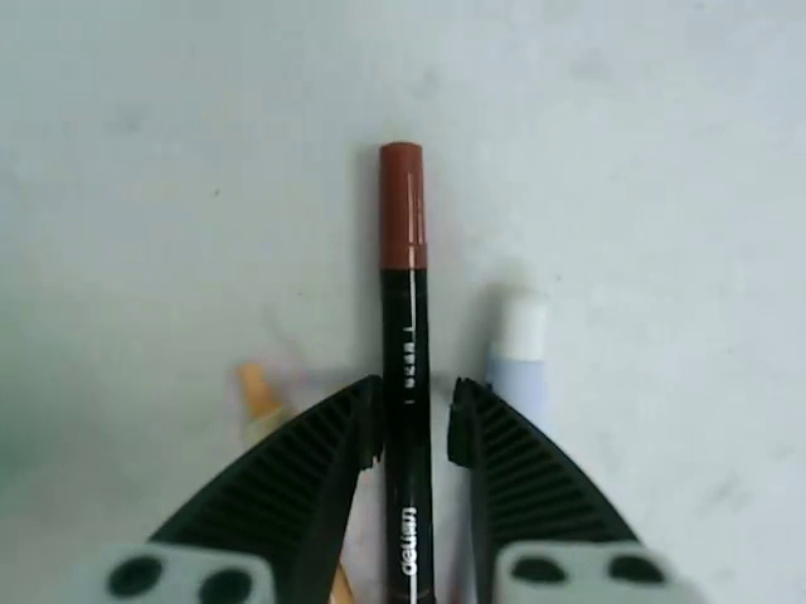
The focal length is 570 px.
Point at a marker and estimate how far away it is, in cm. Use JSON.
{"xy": [403, 315], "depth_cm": 14.0}
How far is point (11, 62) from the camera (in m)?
0.131
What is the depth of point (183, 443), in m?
0.146
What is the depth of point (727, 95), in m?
0.145
